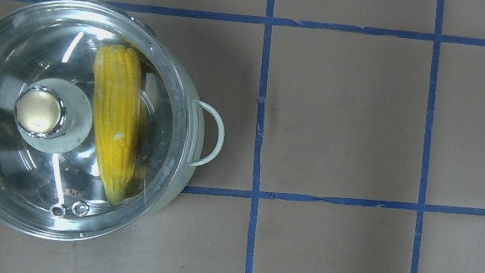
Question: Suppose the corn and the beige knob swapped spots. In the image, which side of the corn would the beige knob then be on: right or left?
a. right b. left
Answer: a. right

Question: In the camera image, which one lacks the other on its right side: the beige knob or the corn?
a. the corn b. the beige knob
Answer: a. the corn

